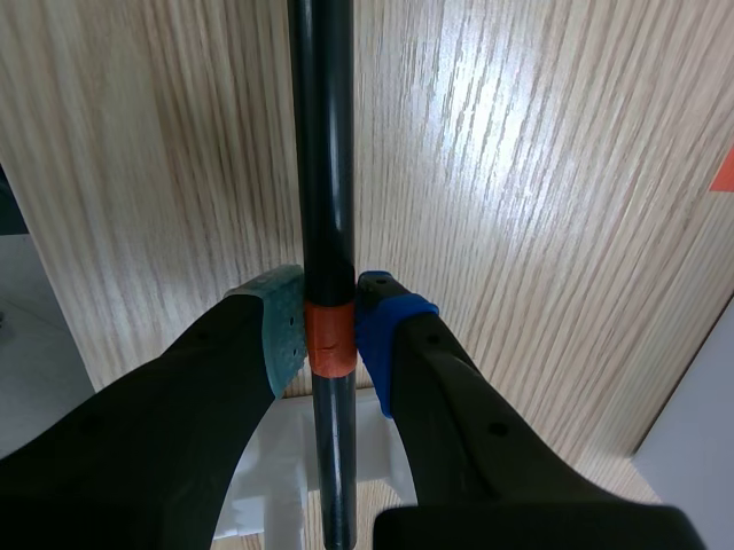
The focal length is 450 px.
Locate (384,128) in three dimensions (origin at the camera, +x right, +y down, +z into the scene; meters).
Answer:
(0.003, -0.035, 0.110)

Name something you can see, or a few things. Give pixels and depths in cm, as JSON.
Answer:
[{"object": "black rod", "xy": [320, 162], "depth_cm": 8.6}, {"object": "white holder", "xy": [281, 458], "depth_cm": 13.8}]

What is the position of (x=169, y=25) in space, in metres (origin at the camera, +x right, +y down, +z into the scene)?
(-0.041, -0.049, 0.088)

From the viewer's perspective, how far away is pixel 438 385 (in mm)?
72

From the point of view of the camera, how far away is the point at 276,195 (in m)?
0.114

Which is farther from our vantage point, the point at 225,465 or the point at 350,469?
the point at 350,469

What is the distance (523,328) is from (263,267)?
9.6cm

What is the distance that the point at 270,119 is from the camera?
103mm

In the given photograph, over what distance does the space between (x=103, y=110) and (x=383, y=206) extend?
0.068 meters

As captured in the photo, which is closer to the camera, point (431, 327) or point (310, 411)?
point (431, 327)

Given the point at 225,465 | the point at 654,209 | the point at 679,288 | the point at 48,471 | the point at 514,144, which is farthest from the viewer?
the point at 679,288

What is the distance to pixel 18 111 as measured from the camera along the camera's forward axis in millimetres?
91

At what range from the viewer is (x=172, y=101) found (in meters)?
0.096

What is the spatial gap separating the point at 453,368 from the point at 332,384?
44 mm

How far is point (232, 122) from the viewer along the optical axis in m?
0.101

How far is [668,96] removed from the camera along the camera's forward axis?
0.399 feet

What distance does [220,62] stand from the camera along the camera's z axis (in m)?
0.094

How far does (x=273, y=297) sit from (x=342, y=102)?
0.042 meters
